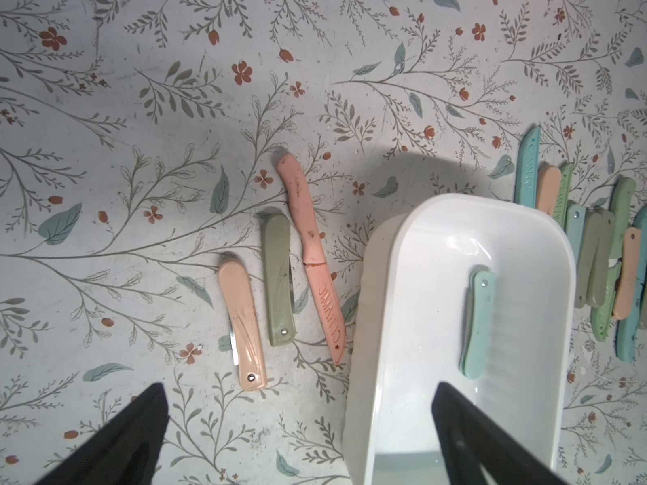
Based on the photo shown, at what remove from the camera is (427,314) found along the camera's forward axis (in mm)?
265

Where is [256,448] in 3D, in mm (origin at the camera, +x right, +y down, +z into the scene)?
(-56, 160, 221)

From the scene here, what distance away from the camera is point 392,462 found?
0.839 ft

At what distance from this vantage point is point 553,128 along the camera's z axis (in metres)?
0.316

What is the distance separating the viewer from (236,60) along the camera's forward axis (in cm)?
20.9

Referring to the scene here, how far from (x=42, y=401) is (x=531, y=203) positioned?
45.4 centimetres

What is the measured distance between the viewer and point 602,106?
33.8 centimetres

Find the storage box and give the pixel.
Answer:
(373,315)

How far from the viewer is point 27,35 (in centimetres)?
16.5

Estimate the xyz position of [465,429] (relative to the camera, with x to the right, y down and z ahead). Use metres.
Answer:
(0.040, 0.050, 0.081)

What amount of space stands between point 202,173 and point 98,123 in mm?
77

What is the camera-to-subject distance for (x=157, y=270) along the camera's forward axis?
7.67 inches

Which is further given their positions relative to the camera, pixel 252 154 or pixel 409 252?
pixel 409 252

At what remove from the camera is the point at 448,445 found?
0.089 m

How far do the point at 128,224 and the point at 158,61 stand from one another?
0.117 meters

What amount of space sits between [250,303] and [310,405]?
10.2 centimetres

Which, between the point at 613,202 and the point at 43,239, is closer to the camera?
the point at 43,239

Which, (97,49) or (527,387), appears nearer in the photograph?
(97,49)
